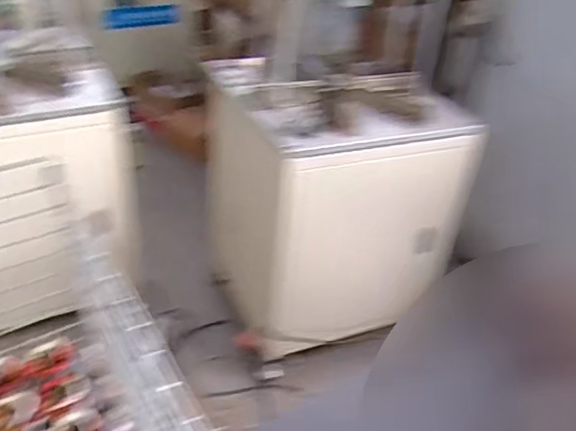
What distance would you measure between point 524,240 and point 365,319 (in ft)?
2.310

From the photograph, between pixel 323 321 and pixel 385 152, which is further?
pixel 323 321

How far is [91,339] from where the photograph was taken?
3.820ft

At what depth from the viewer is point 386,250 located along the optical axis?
1503mm

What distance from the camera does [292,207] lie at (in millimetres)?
1253

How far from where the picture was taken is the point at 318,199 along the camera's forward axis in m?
1.289

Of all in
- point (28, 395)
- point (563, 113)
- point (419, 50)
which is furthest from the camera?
point (563, 113)

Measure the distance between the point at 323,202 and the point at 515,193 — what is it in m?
0.915

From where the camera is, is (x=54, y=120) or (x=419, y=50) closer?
(x=54, y=120)

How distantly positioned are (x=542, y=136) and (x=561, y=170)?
4.89 inches

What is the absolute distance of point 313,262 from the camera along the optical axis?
4.539 feet

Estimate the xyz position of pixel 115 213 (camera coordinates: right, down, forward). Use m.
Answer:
(-0.459, -0.005, 1.468)

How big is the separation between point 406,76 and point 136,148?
73.8 centimetres

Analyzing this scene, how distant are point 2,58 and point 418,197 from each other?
113.4 cm

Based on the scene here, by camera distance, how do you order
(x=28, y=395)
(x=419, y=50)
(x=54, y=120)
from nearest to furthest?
1. (x=28, y=395)
2. (x=54, y=120)
3. (x=419, y=50)

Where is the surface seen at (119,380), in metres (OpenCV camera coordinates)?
(-0.335, 0.328, 1.095)

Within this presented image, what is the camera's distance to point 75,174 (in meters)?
1.367

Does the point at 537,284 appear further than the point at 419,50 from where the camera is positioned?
Yes

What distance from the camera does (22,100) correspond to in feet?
4.040

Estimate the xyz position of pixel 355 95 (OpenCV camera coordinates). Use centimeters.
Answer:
(17.2, -30.4, 139.8)

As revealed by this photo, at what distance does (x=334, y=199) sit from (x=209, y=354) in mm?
648

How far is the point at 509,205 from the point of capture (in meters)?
1.918

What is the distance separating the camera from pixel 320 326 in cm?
152.6
